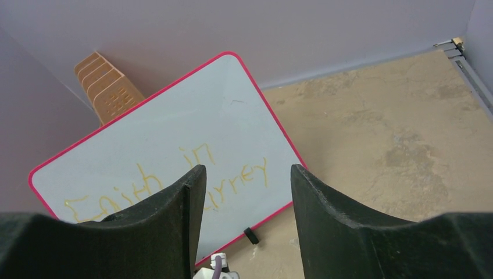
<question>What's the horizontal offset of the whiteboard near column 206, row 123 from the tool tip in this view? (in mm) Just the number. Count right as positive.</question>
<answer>-77</answer>
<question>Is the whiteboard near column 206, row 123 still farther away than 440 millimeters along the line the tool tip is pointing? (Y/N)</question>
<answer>N.</answer>
